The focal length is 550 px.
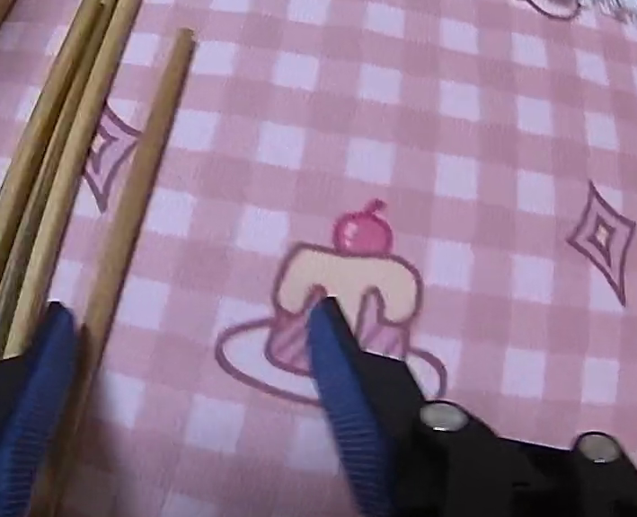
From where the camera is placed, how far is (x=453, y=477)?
7.4 cm

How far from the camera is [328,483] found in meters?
0.12

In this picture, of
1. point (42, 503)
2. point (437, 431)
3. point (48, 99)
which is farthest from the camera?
point (48, 99)

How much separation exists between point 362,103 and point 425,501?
0.11 m

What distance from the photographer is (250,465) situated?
0.12 metres

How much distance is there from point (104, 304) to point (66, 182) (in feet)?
0.11

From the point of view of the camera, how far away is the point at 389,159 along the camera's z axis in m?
0.14

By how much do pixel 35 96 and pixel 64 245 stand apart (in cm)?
4.9

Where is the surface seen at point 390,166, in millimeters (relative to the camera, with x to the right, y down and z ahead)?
(19, -24, 144)

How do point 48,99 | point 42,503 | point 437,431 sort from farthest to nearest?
point 48,99, point 42,503, point 437,431

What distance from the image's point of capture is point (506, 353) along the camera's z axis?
0.436ft

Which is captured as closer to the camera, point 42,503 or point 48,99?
point 42,503

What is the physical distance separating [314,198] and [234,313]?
35 millimetres

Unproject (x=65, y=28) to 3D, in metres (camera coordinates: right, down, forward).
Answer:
(-0.078, -0.071, 0.149)

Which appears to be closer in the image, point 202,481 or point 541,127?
point 202,481

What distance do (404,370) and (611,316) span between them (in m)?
0.07

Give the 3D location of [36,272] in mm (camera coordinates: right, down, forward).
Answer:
(-68, 5, 124)

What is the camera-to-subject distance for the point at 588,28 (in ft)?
0.54

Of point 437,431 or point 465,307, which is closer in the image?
point 437,431

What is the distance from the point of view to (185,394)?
0.406 ft

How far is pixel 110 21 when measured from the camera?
148 mm

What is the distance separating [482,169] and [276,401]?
8.1 cm

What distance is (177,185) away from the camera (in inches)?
5.42
